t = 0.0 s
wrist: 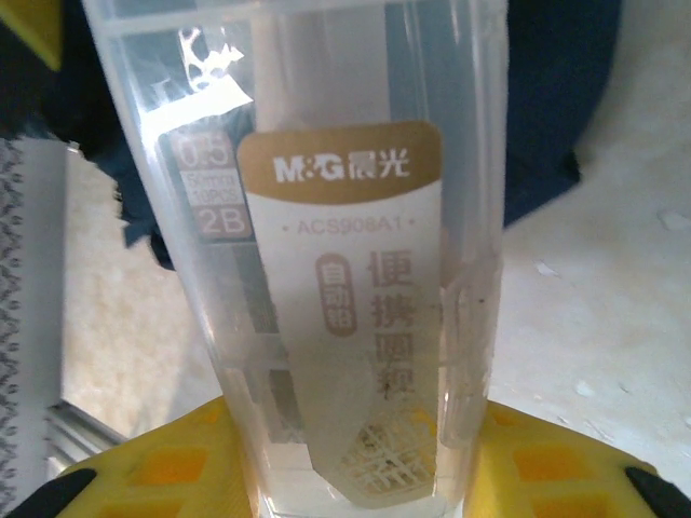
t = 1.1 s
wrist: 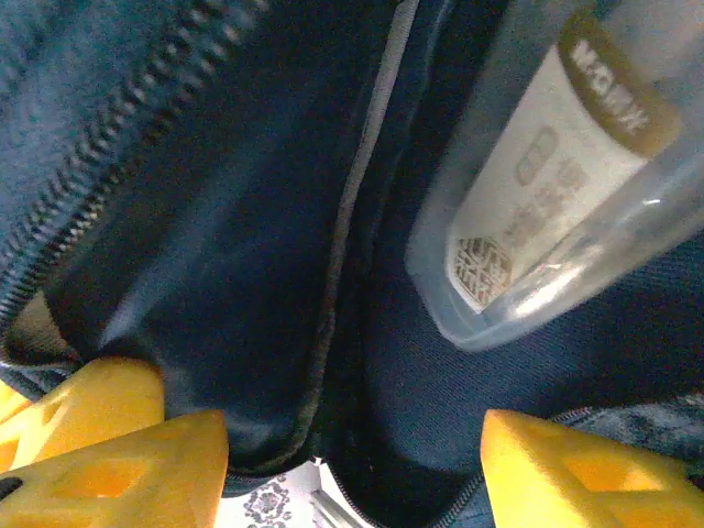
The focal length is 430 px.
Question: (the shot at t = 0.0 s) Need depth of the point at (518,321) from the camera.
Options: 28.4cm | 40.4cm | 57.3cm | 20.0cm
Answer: 20.0cm

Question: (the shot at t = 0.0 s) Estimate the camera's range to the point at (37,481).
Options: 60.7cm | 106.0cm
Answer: 60.7cm

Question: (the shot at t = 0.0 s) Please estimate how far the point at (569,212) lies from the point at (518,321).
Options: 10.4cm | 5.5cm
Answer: 5.5cm

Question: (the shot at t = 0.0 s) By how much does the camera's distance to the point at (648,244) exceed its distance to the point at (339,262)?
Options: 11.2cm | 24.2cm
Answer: 11.2cm

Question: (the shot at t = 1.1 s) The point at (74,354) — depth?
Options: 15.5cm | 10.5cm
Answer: 10.5cm

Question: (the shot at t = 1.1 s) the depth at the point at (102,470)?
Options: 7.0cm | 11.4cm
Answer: 7.0cm

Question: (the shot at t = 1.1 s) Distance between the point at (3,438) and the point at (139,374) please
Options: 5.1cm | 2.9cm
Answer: 2.9cm

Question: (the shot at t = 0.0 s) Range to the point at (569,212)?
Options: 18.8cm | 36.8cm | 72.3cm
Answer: 18.8cm

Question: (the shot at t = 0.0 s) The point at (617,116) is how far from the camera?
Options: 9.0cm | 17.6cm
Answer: 17.6cm

